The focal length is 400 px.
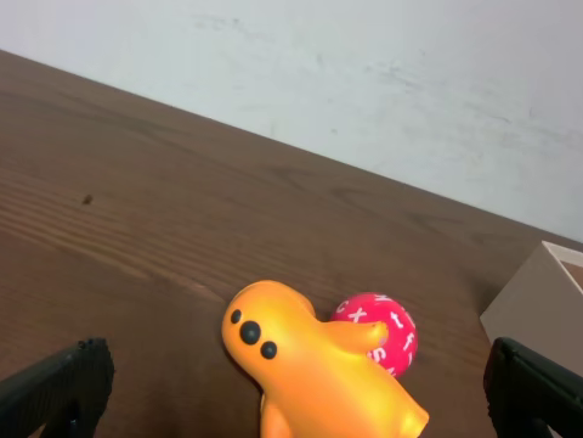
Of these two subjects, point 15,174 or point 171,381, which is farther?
point 15,174

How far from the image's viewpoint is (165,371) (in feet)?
0.83

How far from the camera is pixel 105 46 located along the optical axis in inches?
21.93

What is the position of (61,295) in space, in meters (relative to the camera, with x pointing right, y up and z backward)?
(-0.162, -0.053, -0.275)

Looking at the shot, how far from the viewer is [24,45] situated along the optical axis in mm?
569

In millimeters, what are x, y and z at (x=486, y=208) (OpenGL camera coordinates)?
(313, 16, -630)

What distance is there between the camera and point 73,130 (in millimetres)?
455

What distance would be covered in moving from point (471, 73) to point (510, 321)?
1.102 ft

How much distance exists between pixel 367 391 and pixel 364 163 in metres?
0.44

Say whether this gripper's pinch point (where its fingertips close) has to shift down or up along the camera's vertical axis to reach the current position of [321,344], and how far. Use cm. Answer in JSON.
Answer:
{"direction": "down", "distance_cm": 3.9}

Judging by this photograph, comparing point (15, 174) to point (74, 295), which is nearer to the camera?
point (74, 295)

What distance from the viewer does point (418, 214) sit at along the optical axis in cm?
54.5

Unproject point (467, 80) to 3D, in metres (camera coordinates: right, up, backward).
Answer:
(0.236, 0.185, -0.528)

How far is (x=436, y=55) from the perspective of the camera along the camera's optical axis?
0.52 meters

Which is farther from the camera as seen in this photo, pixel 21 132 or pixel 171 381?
pixel 21 132

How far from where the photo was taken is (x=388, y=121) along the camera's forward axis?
569mm

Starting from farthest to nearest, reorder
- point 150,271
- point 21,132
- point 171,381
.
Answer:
point 21,132, point 150,271, point 171,381

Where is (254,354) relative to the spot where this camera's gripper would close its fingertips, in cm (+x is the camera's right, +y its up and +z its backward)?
(-2.1, -4.5, -13.5)

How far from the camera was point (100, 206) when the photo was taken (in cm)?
36.3

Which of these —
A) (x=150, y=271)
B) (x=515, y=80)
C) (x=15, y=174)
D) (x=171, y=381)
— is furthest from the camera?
(x=515, y=80)

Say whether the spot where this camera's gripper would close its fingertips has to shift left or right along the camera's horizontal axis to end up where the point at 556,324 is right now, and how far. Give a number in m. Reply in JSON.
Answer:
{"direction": "right", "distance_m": 0.202}

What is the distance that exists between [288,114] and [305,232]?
22.7 cm

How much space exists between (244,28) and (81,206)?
1.052ft

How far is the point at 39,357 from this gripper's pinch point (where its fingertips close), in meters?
0.21

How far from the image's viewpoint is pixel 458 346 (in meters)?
0.36

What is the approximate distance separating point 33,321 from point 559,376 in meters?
0.28

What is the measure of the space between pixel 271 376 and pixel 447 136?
0.47 meters
